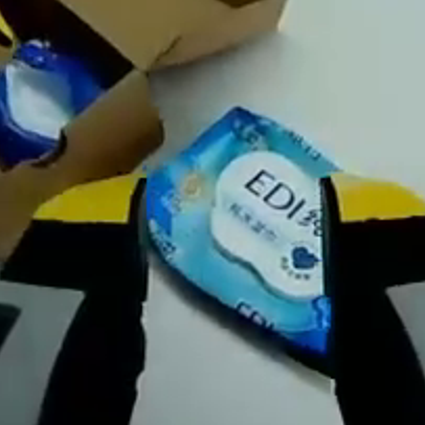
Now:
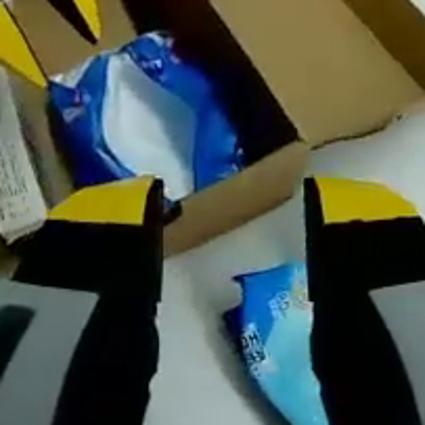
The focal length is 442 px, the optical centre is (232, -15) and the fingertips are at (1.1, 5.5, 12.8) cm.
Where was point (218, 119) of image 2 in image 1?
[87, 79]
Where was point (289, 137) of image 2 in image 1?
[129, 69]
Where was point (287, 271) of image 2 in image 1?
[167, 171]
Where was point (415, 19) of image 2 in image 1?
out of view
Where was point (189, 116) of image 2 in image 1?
[68, 85]
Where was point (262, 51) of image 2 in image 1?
[103, 22]
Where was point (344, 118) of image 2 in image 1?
[172, 49]
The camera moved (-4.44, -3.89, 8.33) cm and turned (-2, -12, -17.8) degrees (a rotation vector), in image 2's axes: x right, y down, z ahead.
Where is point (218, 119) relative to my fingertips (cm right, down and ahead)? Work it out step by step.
In image 1: (87, 79)
Lens distortion: significant, but it mostly cancels in the depth
Corrected for the turn = (87, 79) rotated by (2, 12, 17.8) degrees = (165, 27)
Parallax in y = 27 - 119 = -92 px
Pixels from centre = 27 - (-15) = 42 px
Depth = (focal length * move down - pixels from centre * move ahead) / parallax = (442 * (-3.89) - 42 * 8.33) / (-92) = (-1719.38 - 349.86) / (-92) = -2069.24 / (-92) = 22.5 cm
Right of the camera ~ -0.7 cm
Down from the camera ~ 7.0 cm
From the fingertips = (right, down, depth) - fingertips = (-0.7, 7.0, 22.5) - (1.1, 5.5, 12.8) = (-1.8, 1.5, 9.7) cm
Between the fingers? no
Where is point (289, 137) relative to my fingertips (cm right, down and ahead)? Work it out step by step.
In image 1: (129, 69)
Lens distortion: small
Corrected for the turn = (129, 69) rotated by (2, 12, 17.8) degrees = (205, 31)
Parallax in y = 31 - 137 = -106 px
Pixels from centre = 31 - (-15) = 46 px
Depth = (focal length * move down - pixels from centre * move ahead) / parallax = (442 * (-3.89) - 46 * 8.33) / (-106) = (-1719.38 - 383.18) / (-106) = -2102.56 / (-106) = 19.8 cm
Right of the camera ~ 2.7 cm
Down from the camera ~ 7.1 cm
From the fingertips = (right, down, depth) - fingertips = (2.7, 7.1, 19.8) - (1.1, 5.5, 12.8) = (1.6, 1.6, 7.0) cm
Between the fingers? no
